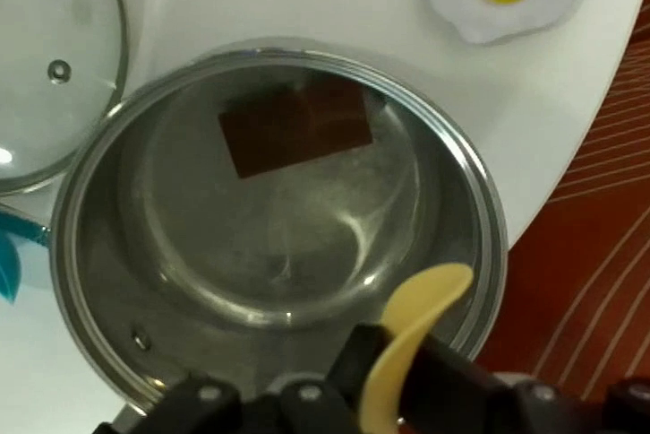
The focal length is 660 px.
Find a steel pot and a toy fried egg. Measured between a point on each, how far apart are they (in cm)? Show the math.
Steel pot: pixel (224, 269), depth: about 36.6 cm
Toy fried egg: pixel (498, 2), depth: about 29.2 cm
Offset in the image plane: about 17.2 cm
Depth offset = 36.6 - 29.2 = 7.4 cm
Total distance = sqrt(offset in the image plane^2 + depth offset^2) = sqrt(17.2^2 + 7.4^2) = 18.7 cm
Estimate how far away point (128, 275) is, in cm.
33.4
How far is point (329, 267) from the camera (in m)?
0.365
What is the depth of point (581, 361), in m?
0.362
